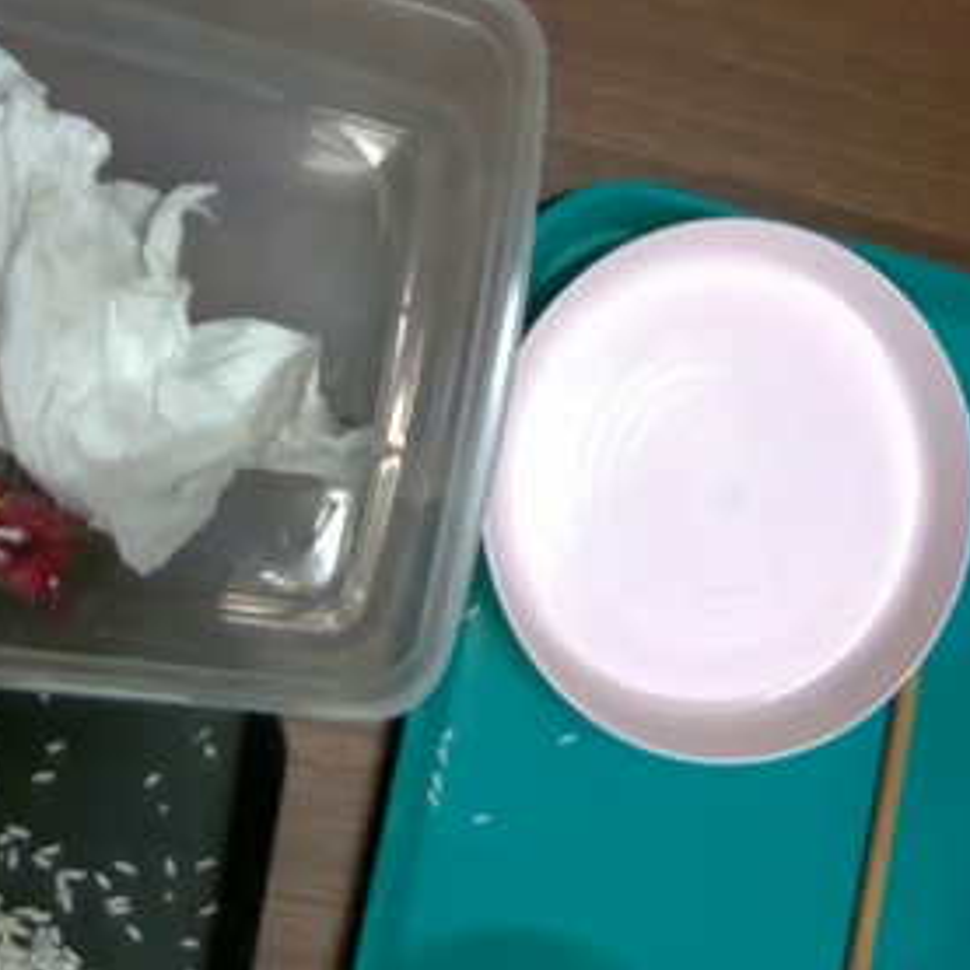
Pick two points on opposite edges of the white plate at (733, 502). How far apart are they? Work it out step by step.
Real size ≈ 18.6 cm
Edge pixels: (684, 758), (790, 229)
Size in pixels = √((790 − 684)² + (758 − 229)²) = 540 px
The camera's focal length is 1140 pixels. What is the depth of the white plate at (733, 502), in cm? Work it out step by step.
Distance from the camera = focal length × real size ÷ size in pixels = 1140 × 18.6 ÷ 540 = 39.3 cm
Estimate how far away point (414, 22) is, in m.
0.30
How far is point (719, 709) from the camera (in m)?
0.40
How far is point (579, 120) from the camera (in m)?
0.40
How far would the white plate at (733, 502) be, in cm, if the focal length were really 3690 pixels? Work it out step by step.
Distance from the camera = focal length × real size ÷ size in pixels = 3690 × 18.6 ÷ 540 = 127.1 cm
